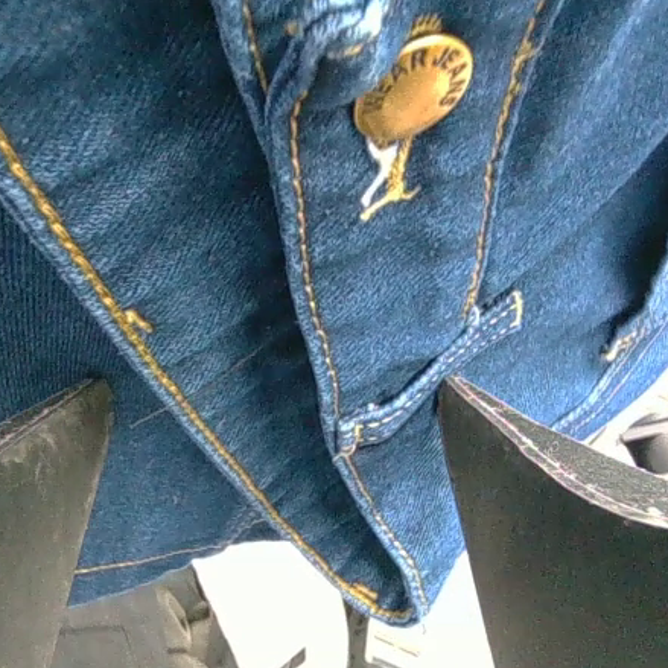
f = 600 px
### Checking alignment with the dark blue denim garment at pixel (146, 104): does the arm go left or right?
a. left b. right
a

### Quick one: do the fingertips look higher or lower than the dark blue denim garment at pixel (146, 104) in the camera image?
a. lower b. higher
a

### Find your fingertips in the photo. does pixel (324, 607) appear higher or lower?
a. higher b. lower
b

